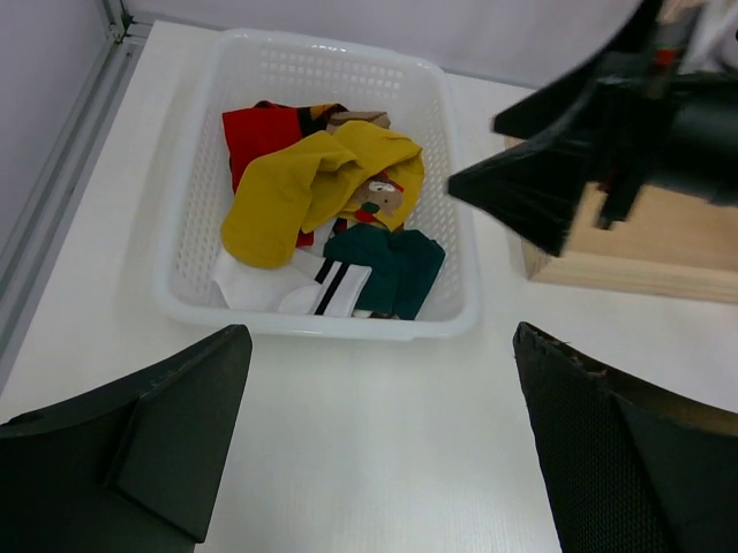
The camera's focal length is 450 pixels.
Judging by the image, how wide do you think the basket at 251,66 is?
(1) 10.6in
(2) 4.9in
(1) 10.6in
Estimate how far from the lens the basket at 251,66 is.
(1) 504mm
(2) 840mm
(1) 504mm
